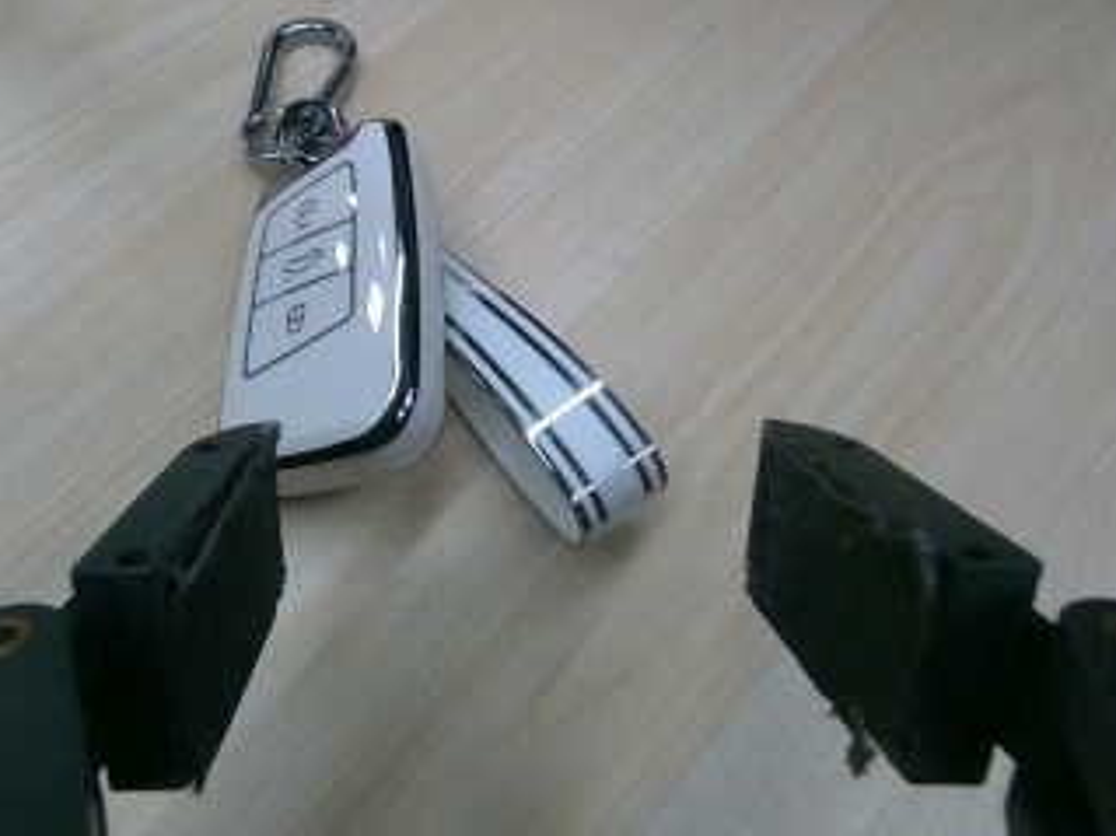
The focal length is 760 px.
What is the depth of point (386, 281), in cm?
12.4
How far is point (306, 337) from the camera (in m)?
0.126
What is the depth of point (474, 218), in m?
0.163
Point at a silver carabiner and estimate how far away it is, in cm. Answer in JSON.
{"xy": [306, 127], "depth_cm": 16.2}
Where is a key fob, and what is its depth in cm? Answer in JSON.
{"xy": [337, 327], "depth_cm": 12.4}
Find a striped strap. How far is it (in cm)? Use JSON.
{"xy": [568, 442], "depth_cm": 12.0}
